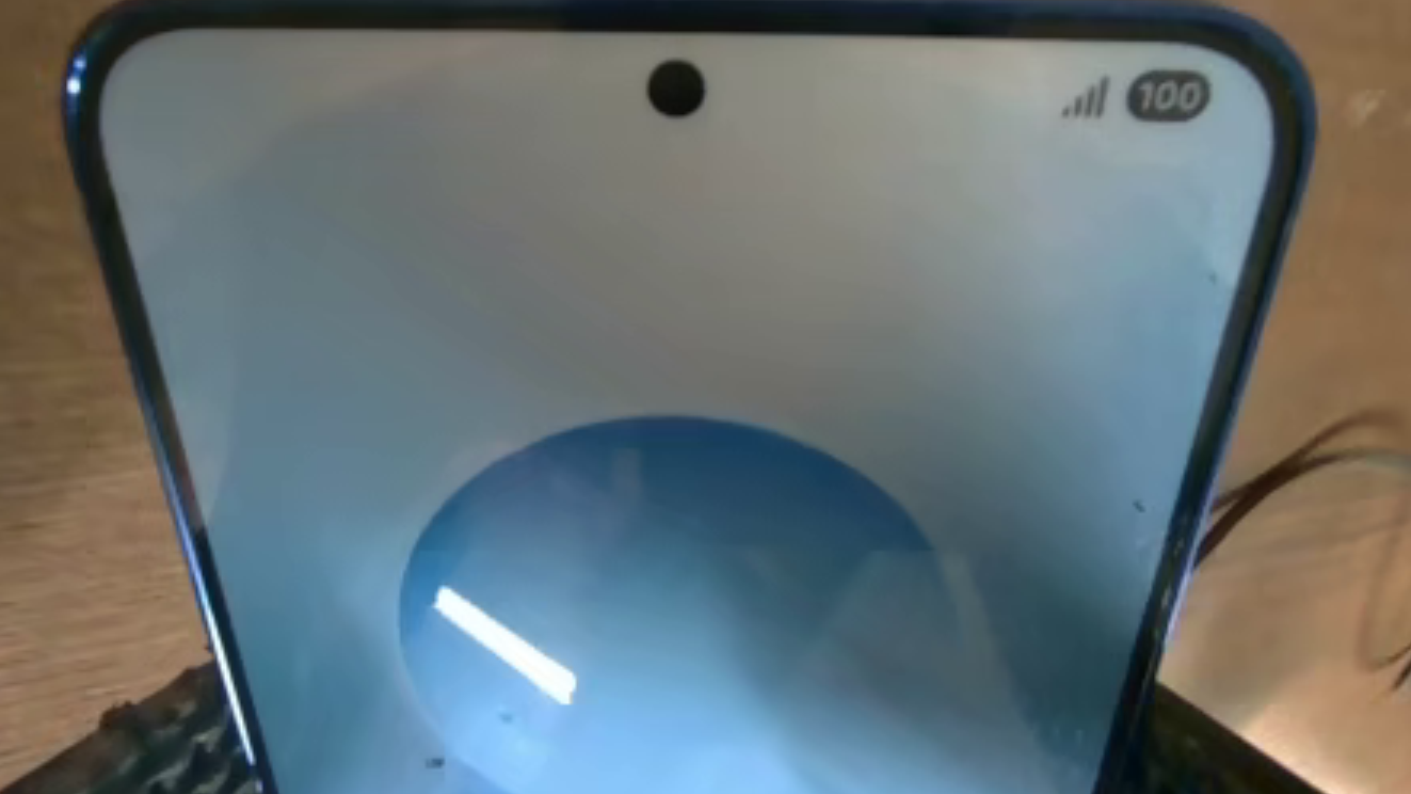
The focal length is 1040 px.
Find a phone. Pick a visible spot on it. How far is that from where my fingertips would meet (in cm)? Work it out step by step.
Where the fingertips would meet: pixel (692, 728), depth ≈ 9.5 cm
Phone: pixel (689, 312), depth ≈ 6.9 cm
Ahead = object depth − fingertip depth = 6.9 − 9.5 = -2.6 cm
Right of the fingertips ≈ 0.0 cm
Down from the fingertips ≈ -3.7 cm
Total distance = √(ahead² + right² + down²) = √((-2.6)² + 0.0² + (-3.7)²) = 4.5 cm
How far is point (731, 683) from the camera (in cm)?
8.5
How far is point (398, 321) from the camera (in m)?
0.070
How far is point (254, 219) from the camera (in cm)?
6.6
